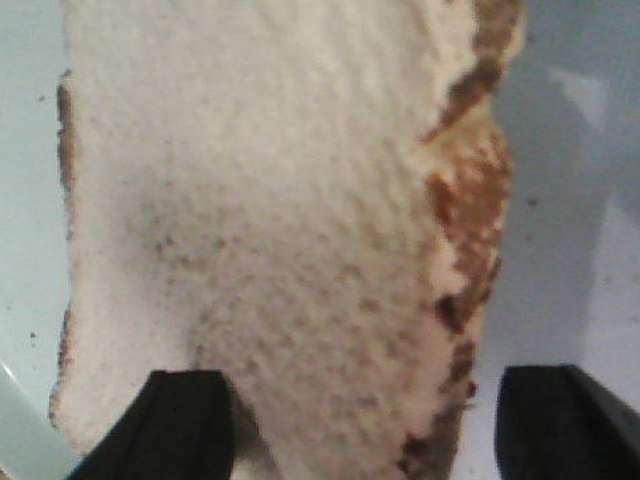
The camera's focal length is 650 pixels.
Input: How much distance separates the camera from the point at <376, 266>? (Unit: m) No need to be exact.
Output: 0.09 m
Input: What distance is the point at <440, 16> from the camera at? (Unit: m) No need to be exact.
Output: 0.08 m
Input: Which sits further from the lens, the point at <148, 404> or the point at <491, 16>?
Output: the point at <148, 404>
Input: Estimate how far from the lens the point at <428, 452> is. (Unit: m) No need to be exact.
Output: 0.10 m
